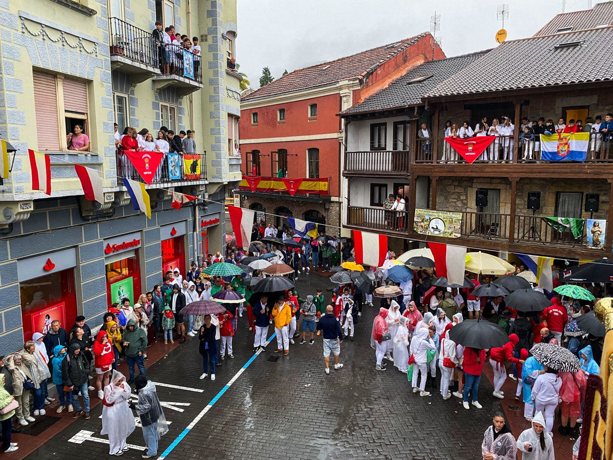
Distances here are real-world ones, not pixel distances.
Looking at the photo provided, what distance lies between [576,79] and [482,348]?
1231 cm

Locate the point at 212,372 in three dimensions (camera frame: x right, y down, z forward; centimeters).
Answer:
(-253, 382, 1241)

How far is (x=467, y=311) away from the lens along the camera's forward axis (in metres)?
16.3

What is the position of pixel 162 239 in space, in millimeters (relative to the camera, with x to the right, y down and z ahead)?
(-5675, 356, 18172)

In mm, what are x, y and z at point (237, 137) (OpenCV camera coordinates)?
(-3531, -4720, 23703)

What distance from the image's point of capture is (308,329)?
15914mm

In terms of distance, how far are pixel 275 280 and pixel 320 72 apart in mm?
22807

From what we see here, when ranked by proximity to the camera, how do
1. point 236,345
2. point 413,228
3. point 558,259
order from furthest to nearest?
point 413,228 > point 558,259 > point 236,345

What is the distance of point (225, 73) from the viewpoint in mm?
21312

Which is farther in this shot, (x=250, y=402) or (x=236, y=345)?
(x=236, y=345)

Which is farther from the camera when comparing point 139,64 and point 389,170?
point 389,170

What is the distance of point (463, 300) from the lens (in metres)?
15.9

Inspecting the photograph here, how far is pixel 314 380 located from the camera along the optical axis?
12258 mm

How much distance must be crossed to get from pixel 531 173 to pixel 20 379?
58.1 ft

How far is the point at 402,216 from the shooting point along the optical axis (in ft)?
74.6

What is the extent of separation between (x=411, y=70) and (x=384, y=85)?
10.0 ft

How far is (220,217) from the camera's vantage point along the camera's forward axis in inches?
920

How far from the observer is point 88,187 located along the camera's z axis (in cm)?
1186

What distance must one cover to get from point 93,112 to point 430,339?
11.0 meters

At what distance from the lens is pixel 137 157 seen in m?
14.5

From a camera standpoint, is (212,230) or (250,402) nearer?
(250,402)

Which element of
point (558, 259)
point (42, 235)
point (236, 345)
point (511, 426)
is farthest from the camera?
point (558, 259)

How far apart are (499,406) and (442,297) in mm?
3930
